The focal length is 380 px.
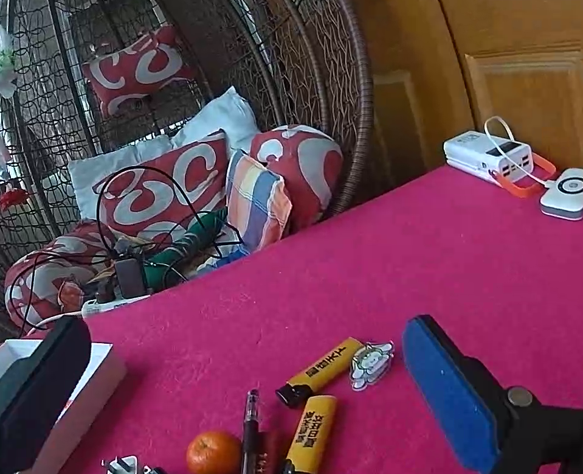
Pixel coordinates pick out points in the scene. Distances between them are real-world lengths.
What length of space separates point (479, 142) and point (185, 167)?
0.706 m

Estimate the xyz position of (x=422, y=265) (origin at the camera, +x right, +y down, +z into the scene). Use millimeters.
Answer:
(138, 31, 378)

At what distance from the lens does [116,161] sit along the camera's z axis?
38.82 inches

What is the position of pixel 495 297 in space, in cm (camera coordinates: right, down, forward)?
(18.0, 5.5, 29.1)

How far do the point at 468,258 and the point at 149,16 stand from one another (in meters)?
1.061

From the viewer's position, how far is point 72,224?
0.919 meters

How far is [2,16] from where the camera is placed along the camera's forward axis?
2.034ft

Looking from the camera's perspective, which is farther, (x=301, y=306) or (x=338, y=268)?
(x=338, y=268)

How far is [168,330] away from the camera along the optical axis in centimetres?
43.7

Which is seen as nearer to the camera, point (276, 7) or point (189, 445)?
point (189, 445)

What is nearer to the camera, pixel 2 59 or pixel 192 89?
pixel 2 59

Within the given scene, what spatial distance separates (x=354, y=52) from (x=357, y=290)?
393 mm

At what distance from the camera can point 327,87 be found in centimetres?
74.6

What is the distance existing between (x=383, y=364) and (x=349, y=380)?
1.20 inches

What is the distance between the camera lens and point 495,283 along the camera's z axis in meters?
0.305

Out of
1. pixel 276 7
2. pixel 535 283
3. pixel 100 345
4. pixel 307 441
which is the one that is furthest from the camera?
pixel 276 7

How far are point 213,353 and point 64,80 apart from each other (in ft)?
3.236

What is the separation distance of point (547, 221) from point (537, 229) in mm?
19

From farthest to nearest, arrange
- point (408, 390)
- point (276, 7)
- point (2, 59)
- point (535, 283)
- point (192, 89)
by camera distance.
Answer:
point (192, 89) > point (276, 7) > point (2, 59) > point (535, 283) > point (408, 390)

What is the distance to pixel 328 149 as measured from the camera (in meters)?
0.583

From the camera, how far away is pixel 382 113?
0.811 m

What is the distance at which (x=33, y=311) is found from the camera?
529 mm

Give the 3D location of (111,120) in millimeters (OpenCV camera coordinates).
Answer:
(-558, -360, 1033)
